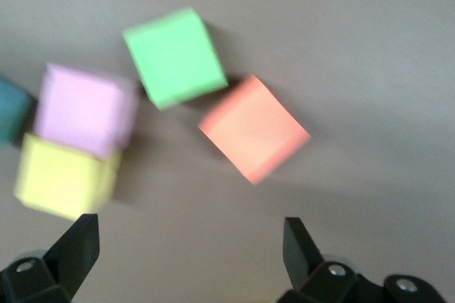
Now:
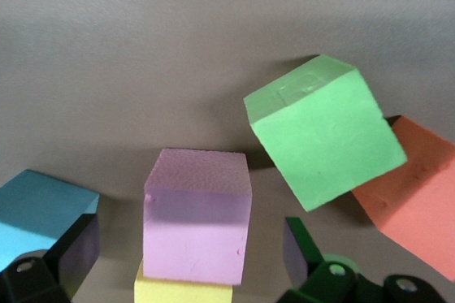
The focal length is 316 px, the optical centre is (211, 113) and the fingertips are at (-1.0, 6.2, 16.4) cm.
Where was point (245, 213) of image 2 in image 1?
[111, 96]
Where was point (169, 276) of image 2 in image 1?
[55, 138]
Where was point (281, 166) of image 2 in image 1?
[144, 71]
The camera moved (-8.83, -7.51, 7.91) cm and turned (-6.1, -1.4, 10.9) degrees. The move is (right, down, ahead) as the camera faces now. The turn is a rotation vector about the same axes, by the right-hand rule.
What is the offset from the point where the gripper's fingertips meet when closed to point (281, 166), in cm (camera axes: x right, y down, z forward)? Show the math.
Same point in image 1: (144, 71)
Lens distortion: small
Without the rotation = (144, 71) rotated by (6.1, 1.4, -10.9) degrees = (141, 50)
Parallax in x = 141 - 281 = -140 px
Pixels from centre = 141 - 211 = -70 px
Depth = (focal length × move right - pixels from centre × move ahead) / parallax = (316 × (-8.83) - (-70) × 7.91) / (-140) = (-2790.28 - (-553.7)) / (-140) = -2236.58 / (-140) = 16.0 cm
Right of the camera = (x - centre x) × depth / focal length = (281 - 211) × 16.0 / 316 = 3.5 cm
Down from the camera = (y - centre y) × depth / focal length = (166 - 113) × 16.0 / 316 = 2.7 cm
Offset = (right, down, depth) - fingertips = (3.5, 2.7, 16.0) - (-1.0, 6.2, 16.4) = (4.5, -3.5, -0.4) cm
Between the fingers? no
